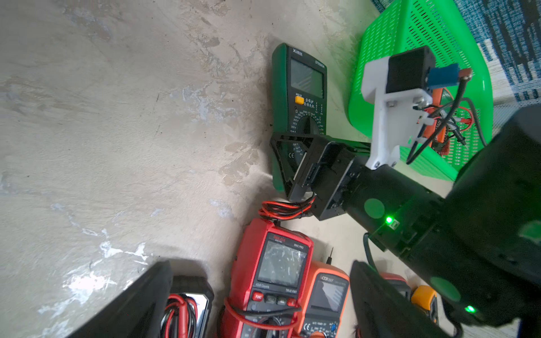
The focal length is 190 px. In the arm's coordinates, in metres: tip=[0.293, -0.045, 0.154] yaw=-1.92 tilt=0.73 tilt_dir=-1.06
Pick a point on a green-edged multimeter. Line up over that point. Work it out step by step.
Green-edged multimeter: at (299, 72)
Going straight down, the gripper lands at: (200, 218)
Offset right in the picture ≈ 0.114 m
Offset up in the picture ≈ 0.170 m
Picture right, in the arm's axes = (cos(yaw), sin(yaw)) = (cos(-1.92), sin(-1.92)) = (-0.342, -0.940)
Picture up, in the arm's axes = (-sin(yaw), cos(yaw)) = (0.940, -0.342)
Move = offset right × picture right + offset up × picture up = 0.114 × (-0.342, -0.940) + 0.170 × (0.940, -0.342) = (0.121, -0.165) m
Target = tip + move = (0.293, -0.045) + (0.121, -0.165) = (0.414, -0.210) m
Distance to move = √(0.121² + (-0.165)²) = 0.205 m
Lined up already (within 0.02 m)? 0.205 ≥ 0.02, so no
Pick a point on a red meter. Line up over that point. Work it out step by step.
Red meter: at (271, 264)
Going straight down, the gripper lands at: (200, 218)
Offset right in the picture ≈ 0.065 m
Offset up in the picture ≈ -0.043 m
Picture right, in the arm's axes = (cos(yaw), sin(yaw)) = (cos(-1.92), sin(-1.92)) = (-0.342, -0.940)
Picture up, in the arm's axes = (-sin(yaw), cos(yaw)) = (0.940, -0.342)
Move = offset right × picture right + offset up × picture up = 0.065 × (-0.342, -0.940) + (-0.043) × (0.940, -0.342) = (-0.063, -0.046) m
Target = tip + move = (0.293, -0.045) + (-0.063, -0.046) = (0.230, -0.091) m
Distance to move = √((-0.063)² + (-0.046)²) = 0.078 m
Lined up already (within 0.02 m)? 0.078 ≥ 0.02, so no
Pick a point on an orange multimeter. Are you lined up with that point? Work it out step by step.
Orange multimeter: at (322, 303)
Going straight down, the gripper lands at: (200, 218)
Offset right in the picture ≈ 0.143 m
Offset up in the picture ≈ -0.107 m
Picture right, in the arm's axes = (cos(yaw), sin(yaw)) = (cos(-1.92), sin(-1.92)) = (-0.342, -0.940)
Picture up, in the arm's axes = (-sin(yaw), cos(yaw)) = (0.940, -0.342)
Move = offset right × picture right + offset up × picture up = 0.143 × (-0.342, -0.940) + (-0.107) × (0.940, -0.342) = (-0.149, -0.098) m
Target = tip + move = (0.293, -0.045) + (-0.149, -0.098) = (0.144, -0.143) m
Distance to move = √((-0.149)² + (-0.098)²) = 0.178 m
Lined up (within 0.02 m)? 0.178 ≥ 0.02, so no
